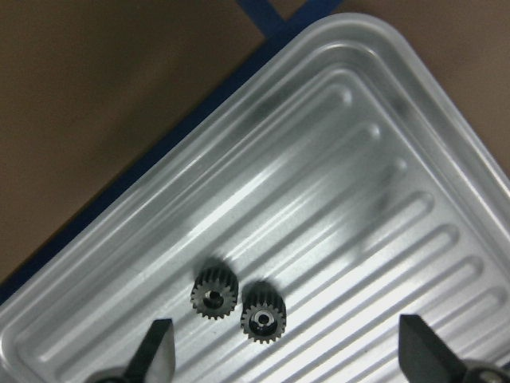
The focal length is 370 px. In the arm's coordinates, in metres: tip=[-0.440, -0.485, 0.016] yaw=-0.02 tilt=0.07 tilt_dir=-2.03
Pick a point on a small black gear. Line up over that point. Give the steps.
Small black gear: pixel (215, 290)
Going straight down, the gripper lands at: (283, 313)
Offset right in the image ~ -0.030 m
Offset up in the image ~ 0.012 m
Image right, in the arm's axes = (cos(yaw), sin(yaw)) = (cos(-0.02), sin(-0.02)) = (1.000, -0.020)
Image up, in the arm's axes = (-sin(yaw), cos(yaw)) = (0.020, 1.000)
Move = offset right * image right + offset up * image up = -0.030 * (1.000, -0.020) + 0.012 * (0.020, 1.000) = (-0.030, 0.013) m
Goal = tip + move = (-0.440, -0.485) + (-0.030, 0.013) = (-0.470, -0.472) m
Distance to move = sqrt((-0.030)**2 + 0.013**2) = 0.033 m
Lined up to begin with (within 0.02 m)? 0.033 >= 0.02, so no
